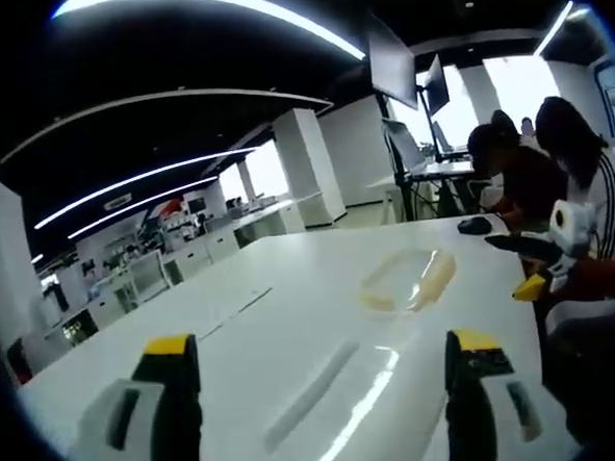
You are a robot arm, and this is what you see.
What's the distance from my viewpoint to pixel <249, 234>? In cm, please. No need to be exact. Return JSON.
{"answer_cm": 365}
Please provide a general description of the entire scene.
The photograph shows a bright indoor workspace with a dark ceiling and long strip lights, viewed through a wide-angle lens. A white surface fills much of the foreground, with gripper parts with yellow tips visible at the lower edge. Several people with dark hair are on the right, while counters and windows appear in the background.
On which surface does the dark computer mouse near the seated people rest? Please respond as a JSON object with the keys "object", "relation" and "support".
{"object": "dark computer mouse", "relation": "on", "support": "white table"}
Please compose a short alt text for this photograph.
Wide-angle view from a gripper over a white table in an indoor workspace, with people at the right.
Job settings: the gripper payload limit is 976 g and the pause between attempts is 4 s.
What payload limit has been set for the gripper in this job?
The gripper payload limit is set to 976 g.
